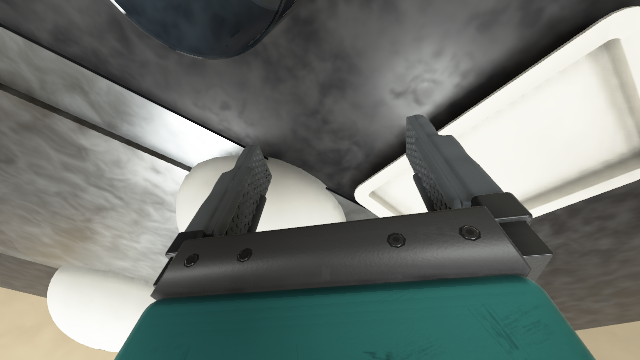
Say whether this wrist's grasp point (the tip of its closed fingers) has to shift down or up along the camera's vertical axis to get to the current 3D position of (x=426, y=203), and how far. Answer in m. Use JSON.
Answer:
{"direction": "down", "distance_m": 0.032}

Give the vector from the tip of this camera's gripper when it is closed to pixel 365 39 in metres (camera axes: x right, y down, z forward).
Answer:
(0.044, -0.141, 0.109)

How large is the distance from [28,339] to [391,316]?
3810mm

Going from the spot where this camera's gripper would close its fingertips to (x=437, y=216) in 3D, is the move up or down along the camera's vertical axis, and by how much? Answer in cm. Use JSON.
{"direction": "down", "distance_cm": 3.0}

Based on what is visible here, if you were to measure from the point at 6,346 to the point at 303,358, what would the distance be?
382.3cm

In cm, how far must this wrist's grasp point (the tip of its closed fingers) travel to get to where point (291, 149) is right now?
23.4

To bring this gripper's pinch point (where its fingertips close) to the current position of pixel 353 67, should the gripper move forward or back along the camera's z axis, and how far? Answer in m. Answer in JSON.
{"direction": "forward", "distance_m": 0.131}

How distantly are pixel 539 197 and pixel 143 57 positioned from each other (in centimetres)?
63.2

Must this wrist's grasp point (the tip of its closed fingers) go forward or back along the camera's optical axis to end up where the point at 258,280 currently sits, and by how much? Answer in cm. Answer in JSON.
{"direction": "back", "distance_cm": 9.3}

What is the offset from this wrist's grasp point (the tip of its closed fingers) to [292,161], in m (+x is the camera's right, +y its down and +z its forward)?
(-0.056, -0.012, 0.243)

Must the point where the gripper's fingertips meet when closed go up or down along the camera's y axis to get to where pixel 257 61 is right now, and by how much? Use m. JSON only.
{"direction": "up", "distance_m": 0.131}

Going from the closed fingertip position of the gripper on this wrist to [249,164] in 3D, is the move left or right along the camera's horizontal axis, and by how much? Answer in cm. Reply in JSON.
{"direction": "left", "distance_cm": 5.0}

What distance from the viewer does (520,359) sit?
0.120ft

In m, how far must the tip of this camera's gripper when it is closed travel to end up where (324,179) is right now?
0.265

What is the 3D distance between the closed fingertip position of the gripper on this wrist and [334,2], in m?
0.191

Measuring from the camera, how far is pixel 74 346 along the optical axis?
2277 mm

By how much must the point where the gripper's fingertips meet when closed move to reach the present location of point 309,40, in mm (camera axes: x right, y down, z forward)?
(-21, -144, 116)

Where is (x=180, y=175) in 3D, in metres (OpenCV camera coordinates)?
(-0.257, -0.008, 0.418)

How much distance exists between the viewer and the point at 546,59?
9.13 inches

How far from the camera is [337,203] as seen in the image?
440mm
